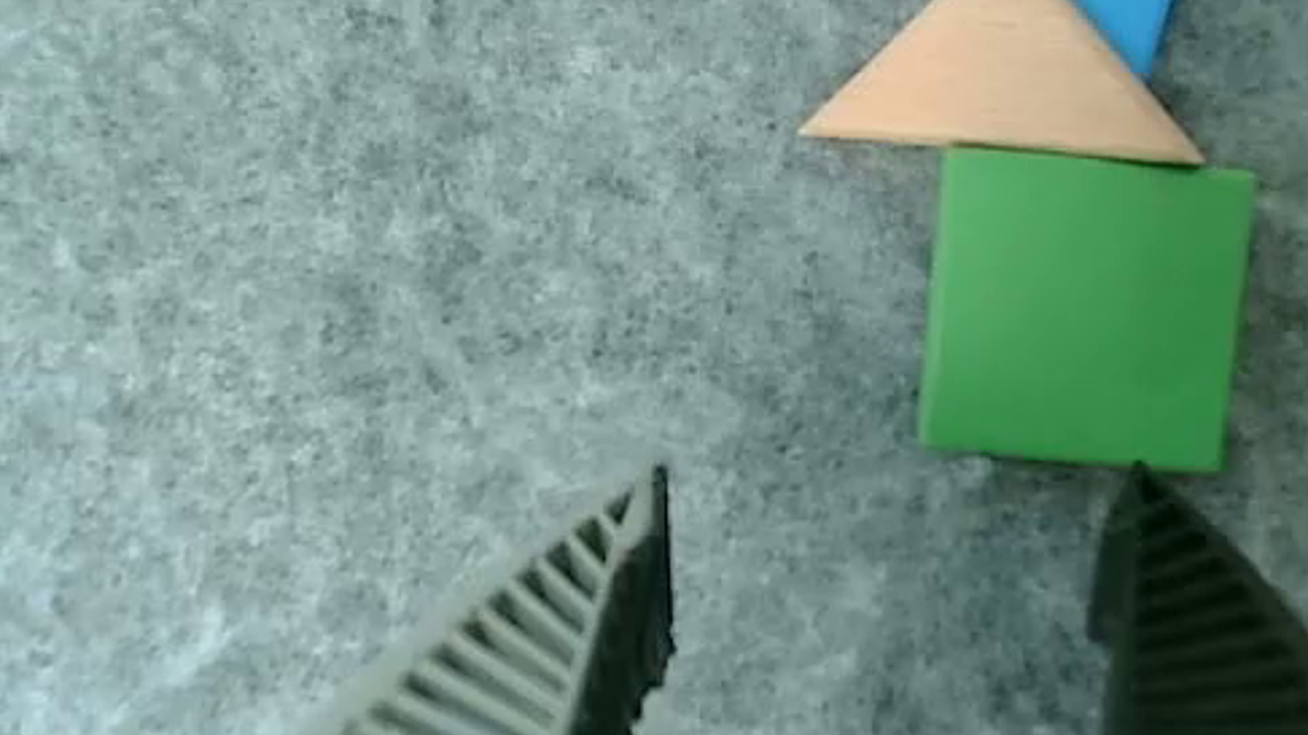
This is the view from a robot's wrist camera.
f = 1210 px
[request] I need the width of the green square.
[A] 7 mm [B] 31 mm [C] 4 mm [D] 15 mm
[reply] [B] 31 mm
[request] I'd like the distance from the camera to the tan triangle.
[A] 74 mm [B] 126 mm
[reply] [B] 126 mm
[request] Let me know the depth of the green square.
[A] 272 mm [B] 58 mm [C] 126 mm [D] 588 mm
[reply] [C] 126 mm
